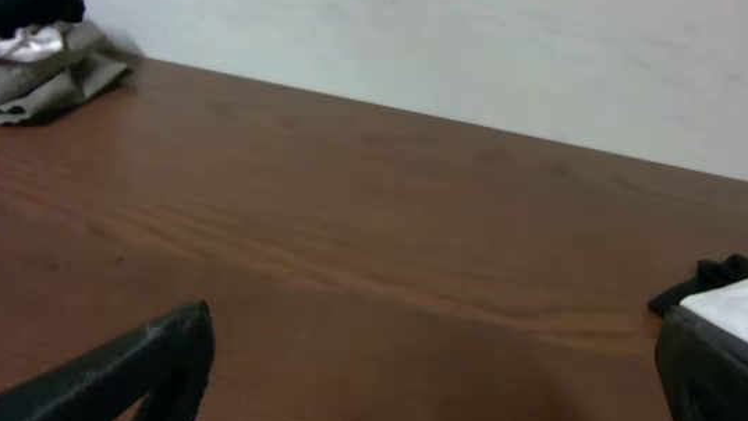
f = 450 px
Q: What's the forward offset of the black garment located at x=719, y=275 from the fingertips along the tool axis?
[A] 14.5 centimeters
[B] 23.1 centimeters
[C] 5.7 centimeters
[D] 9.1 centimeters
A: [B] 23.1 centimeters
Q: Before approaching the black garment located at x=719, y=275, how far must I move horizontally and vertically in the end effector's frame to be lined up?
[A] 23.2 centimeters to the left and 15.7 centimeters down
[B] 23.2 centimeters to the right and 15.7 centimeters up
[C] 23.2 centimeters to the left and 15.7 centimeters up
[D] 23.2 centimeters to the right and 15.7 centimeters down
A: [D] 23.2 centimeters to the right and 15.7 centimeters down
